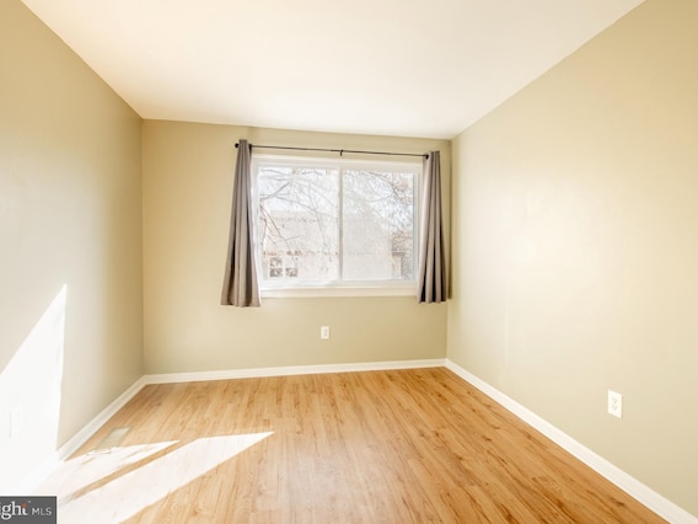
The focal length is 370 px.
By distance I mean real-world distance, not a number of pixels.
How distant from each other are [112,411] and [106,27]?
246 cm

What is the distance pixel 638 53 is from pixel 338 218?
251 cm

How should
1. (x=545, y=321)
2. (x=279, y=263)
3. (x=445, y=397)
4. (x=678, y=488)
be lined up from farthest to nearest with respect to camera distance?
(x=279, y=263) → (x=445, y=397) → (x=545, y=321) → (x=678, y=488)

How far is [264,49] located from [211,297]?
7.02ft

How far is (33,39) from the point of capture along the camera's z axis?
73.7 inches

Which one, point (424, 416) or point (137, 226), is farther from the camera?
point (137, 226)

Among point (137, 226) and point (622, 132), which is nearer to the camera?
point (622, 132)

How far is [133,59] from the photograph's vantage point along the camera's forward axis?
91.3 inches

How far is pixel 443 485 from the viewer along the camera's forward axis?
6.13 feet

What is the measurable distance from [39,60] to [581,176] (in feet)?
9.55

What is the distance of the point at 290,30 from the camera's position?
197 centimetres

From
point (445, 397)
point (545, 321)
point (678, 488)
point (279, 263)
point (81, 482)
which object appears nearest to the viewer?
point (678, 488)

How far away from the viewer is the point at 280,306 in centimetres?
354

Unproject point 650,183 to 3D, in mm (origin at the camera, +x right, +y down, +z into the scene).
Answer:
(1397, -361, 1665)

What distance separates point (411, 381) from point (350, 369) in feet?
2.03

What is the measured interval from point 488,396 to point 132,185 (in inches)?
133

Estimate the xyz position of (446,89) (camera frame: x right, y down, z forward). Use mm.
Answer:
(693, -1221, 2609)

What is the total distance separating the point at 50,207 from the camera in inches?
80.2

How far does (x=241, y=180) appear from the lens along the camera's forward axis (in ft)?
11.0

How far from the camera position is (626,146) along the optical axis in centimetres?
179

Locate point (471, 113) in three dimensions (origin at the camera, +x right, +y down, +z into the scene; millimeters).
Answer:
(1024, -1237, 3074)

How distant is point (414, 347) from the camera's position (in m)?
3.76

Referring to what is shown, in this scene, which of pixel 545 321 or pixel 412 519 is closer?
pixel 412 519
